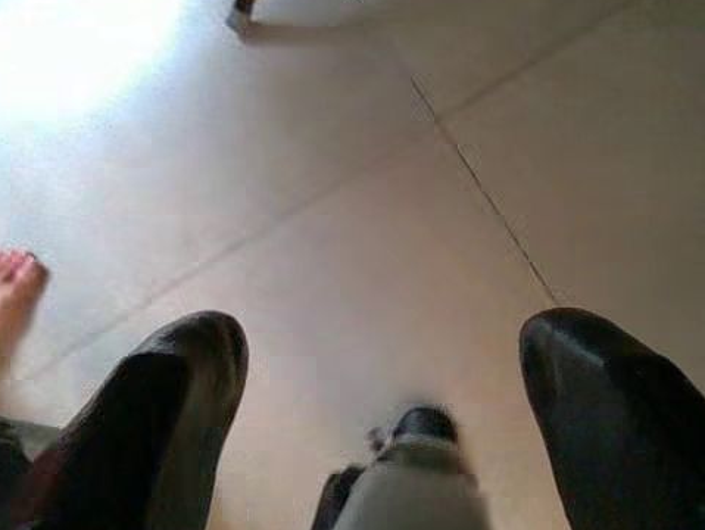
**how far away is pixel (128, 168) from pixel (526, 224)
[mm] Answer in JSON.**
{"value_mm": 448}

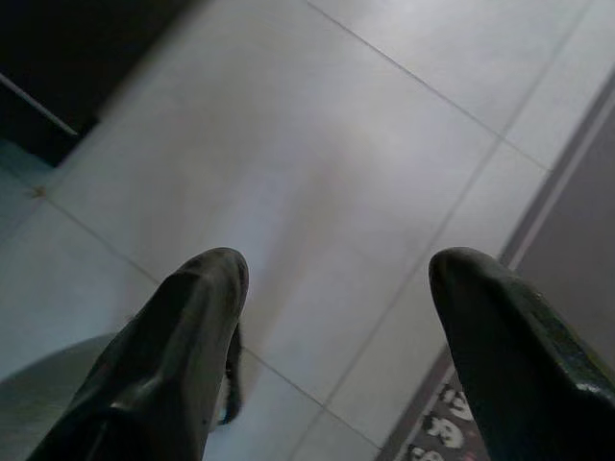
**how far away is pixel (377, 435) from pixel (490, 150)
[mm] Answer in JSON.**
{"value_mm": 544}

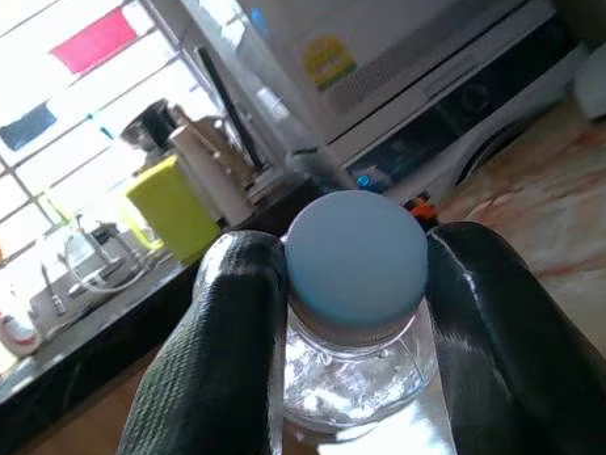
**how far away is pixel (468, 236) from pixel (259, 26)
[mm] Answer in JSON.**
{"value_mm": 859}

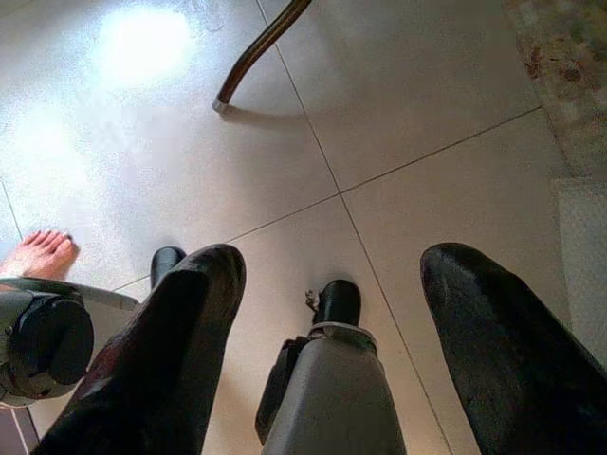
**how far away is pixel (213, 61) from pixel (406, 343)
[mm] Answer in JSON.**
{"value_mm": 571}

